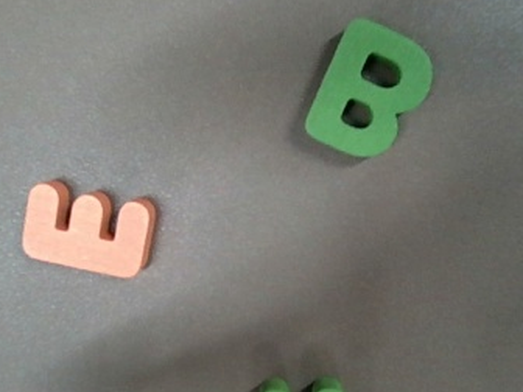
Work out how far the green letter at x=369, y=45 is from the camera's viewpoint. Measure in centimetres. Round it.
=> Around 15 centimetres
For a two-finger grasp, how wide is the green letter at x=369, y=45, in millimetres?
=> Around 22 millimetres
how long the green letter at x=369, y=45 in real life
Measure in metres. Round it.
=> Around 0.03 metres
